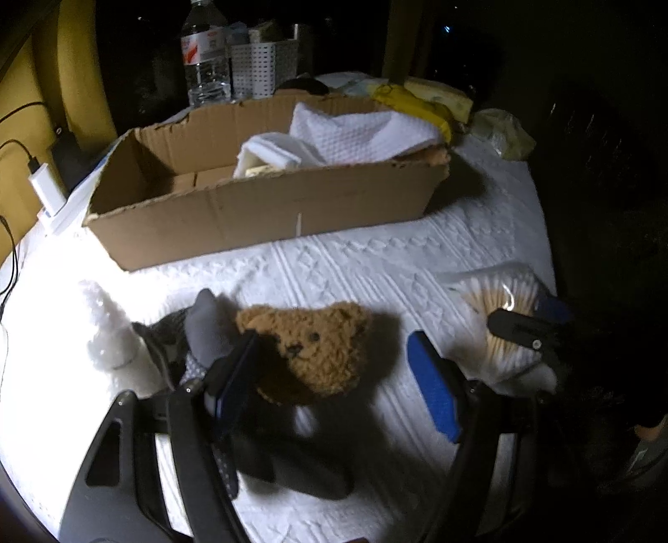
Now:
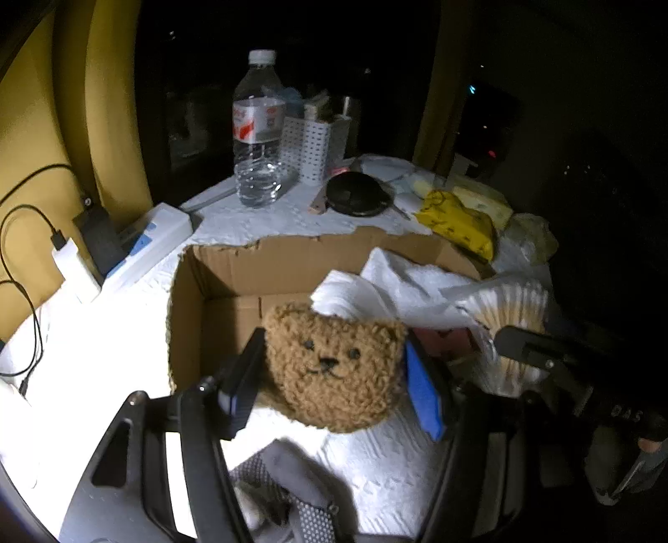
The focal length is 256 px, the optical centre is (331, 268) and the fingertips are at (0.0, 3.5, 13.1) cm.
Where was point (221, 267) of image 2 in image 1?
[159, 147]
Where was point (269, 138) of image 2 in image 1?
[213, 57]
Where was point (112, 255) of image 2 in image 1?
[77, 170]
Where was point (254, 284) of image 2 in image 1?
[190, 163]
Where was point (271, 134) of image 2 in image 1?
[215, 53]
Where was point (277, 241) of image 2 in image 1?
[204, 111]
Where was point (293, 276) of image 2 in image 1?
[224, 148]
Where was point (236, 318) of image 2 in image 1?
[172, 190]
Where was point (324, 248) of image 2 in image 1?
[248, 113]
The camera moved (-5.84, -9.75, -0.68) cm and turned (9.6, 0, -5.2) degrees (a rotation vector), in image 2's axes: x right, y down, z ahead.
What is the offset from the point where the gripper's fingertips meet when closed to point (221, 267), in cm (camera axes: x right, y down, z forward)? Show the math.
Match in image 1: (159, 147)
Lens distortion: too large to triangulate
Estimated depth ≈ 20.6 cm
Right of the camera ≈ -9.6 cm
Down from the camera ≈ -0.1 cm
From the fingertips = (right, down, depth) - fingertips = (-9.6, -0.1, 20.6) - (0.0, 3.5, 13.1) = (-9.6, -3.6, 7.5) cm
Between the fingers? no
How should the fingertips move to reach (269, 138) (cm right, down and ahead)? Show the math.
Match in image 1: (213, 57)
Lens distortion: too large to triangulate
Estimated depth ≈ 28.2 cm
Right of the camera ≈ -7.8 cm
Down from the camera ≈ -16.2 cm
From the fingertips = (right, down, depth) - fingertips = (-7.8, -16.2, 28.2) - (0.0, 3.5, 13.1) = (-7.8, -19.7, 15.1) cm
Between the fingers? no
